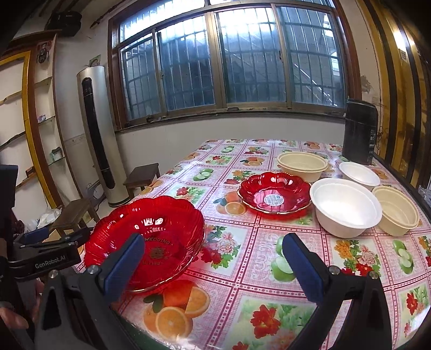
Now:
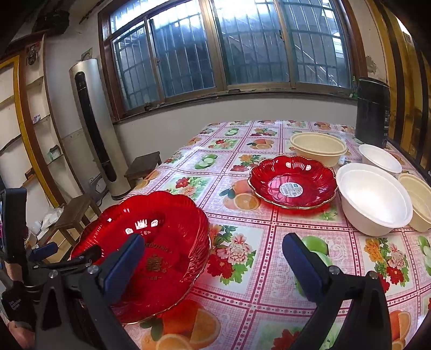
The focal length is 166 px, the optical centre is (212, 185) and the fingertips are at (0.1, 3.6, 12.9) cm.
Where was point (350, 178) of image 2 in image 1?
[324, 190]
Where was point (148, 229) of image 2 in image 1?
[153, 226]
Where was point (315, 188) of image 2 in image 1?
[294, 199]
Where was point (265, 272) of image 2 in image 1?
[247, 261]
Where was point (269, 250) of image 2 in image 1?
[251, 245]
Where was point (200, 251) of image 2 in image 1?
[196, 243]
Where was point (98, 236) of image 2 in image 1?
[109, 230]
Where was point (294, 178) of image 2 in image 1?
[277, 190]
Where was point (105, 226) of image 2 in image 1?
[116, 222]
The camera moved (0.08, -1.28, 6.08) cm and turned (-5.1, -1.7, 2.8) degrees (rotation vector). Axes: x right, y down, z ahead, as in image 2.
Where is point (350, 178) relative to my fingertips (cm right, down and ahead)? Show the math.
Same point in image 1: (324, 190)
Lens distortion: too large to triangulate
Depth by eye ≈ 21.0 cm
Right of the camera ≈ 23.5 cm
Down from the camera ≈ -1.3 cm
Offset = (right, down, depth) - fingertips = (23.5, -1.3, 21.0) - (0.1, 3.6, 12.9) = (23.4, -4.9, 8.1) cm
Between the fingers? no
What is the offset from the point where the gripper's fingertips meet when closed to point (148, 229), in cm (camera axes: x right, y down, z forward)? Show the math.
Same point in image 1: (153, 226)
Lens distortion: small
With the camera's turn undone = (153, 226) rotated by (5.1, 1.7, -2.8) degrees = (161, 213)
Parallax in y = 213 - 229 = -16 px
Pixels from centre = 213 - 185 = 28 px
Depth = (focal length × move down - pixels from centre × move ahead) / parallax = (166 × (-1.28) - 28 × 6.08) / (-16) = (-212.48 - 170.24) / (-16) = -382.72 / (-16) = 23.9 cm
Right of the camera ≈ -10.1 cm
Down from the camera ≈ 6.8 cm
Offset = (right, down, depth) - fingertips = (-10.1, 6.8, 23.9) - (0.1, 3.6, 12.9) = (-10.2, 3.2, 11.0) cm
Between the fingers? no
